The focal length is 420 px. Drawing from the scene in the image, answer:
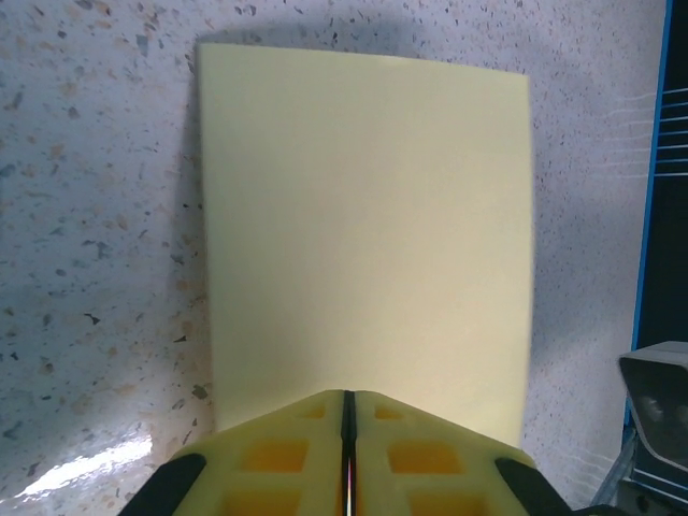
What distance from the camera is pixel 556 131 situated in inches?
10.90

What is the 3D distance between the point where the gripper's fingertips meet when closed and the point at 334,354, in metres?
0.04

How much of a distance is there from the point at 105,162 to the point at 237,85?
1.51 inches

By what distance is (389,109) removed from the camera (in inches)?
5.33

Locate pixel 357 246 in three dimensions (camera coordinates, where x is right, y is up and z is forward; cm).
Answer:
(0.4, 0.3, 13.0)

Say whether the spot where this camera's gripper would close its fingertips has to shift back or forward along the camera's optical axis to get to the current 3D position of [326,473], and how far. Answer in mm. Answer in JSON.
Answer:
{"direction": "back", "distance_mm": 34}

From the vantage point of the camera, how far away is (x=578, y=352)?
0.36 m

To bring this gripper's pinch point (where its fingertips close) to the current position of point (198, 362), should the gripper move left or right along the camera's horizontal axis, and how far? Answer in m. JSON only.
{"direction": "left", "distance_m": 0.040}

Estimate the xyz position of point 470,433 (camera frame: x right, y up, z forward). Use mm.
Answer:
(21, -30, 70)

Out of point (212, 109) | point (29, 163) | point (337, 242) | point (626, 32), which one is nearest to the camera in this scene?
point (29, 163)

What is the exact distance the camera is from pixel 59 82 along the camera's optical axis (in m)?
0.08

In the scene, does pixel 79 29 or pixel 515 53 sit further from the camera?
pixel 515 53

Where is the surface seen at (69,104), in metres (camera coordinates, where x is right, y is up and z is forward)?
(-0.056, 0.031, 0.085)

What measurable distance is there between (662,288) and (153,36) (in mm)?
662

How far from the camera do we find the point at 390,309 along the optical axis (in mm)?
138

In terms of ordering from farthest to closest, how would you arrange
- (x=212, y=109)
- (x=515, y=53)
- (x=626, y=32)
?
1. (x=626, y=32)
2. (x=515, y=53)
3. (x=212, y=109)

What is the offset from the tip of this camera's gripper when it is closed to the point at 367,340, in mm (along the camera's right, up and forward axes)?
(6, 8, 40)

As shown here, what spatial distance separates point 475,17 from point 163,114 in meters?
0.16

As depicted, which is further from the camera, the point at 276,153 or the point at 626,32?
the point at 626,32

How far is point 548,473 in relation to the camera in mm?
334

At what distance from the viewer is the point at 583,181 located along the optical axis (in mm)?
328

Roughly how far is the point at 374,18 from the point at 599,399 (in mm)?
448

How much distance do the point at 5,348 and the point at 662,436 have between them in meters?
0.21

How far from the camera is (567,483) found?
1.228 feet

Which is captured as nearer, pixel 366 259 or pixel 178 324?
pixel 178 324

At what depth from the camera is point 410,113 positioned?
0.14 m

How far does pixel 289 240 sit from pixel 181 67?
0.05 metres
